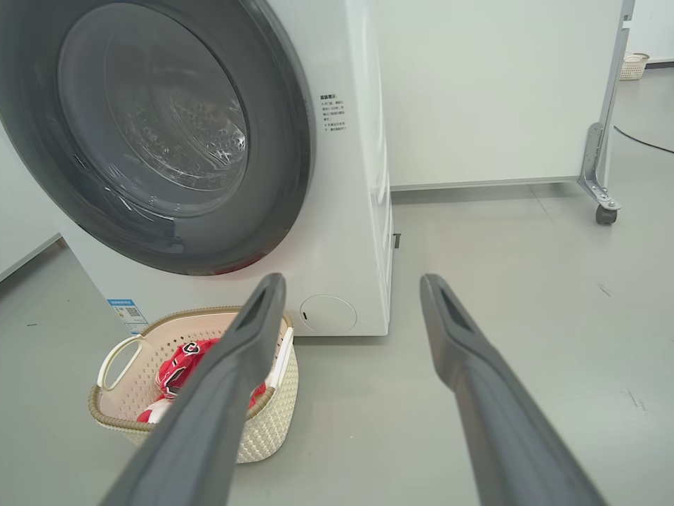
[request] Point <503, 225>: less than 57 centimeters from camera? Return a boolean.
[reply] False
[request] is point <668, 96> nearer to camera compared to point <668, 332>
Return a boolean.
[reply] False
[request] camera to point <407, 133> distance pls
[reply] Roughly 100.3 centimeters.
